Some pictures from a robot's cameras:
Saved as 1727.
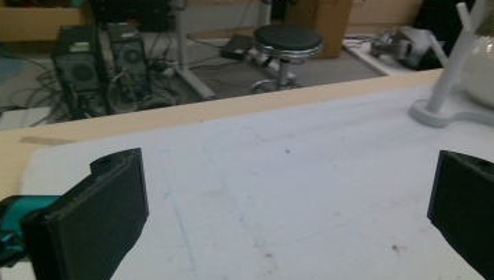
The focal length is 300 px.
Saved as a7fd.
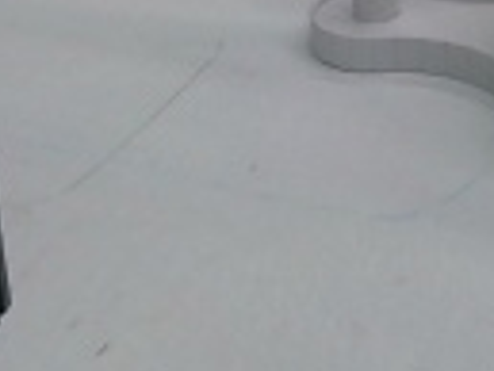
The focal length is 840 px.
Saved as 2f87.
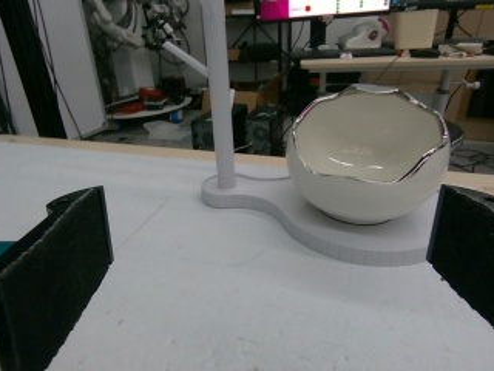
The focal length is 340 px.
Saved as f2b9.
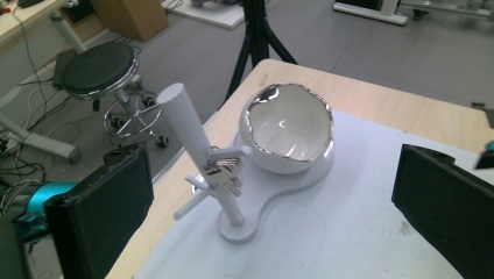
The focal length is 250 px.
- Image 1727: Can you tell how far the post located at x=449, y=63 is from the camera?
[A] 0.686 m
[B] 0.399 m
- B
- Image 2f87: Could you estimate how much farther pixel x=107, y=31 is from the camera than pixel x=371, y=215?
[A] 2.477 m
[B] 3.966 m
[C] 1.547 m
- A
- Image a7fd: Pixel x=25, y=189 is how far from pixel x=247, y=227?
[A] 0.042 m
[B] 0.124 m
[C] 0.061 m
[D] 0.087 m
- D
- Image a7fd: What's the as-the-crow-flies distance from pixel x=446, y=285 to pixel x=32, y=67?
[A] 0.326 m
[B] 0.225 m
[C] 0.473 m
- B
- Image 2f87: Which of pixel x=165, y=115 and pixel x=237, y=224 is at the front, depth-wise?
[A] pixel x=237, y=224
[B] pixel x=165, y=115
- A
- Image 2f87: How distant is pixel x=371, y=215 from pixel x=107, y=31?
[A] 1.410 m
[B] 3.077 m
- B
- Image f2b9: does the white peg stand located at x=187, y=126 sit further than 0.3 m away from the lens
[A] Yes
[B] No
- B
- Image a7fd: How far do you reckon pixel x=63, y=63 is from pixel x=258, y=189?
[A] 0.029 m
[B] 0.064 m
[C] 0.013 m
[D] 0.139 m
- D
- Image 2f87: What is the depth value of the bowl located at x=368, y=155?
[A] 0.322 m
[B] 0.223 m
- A
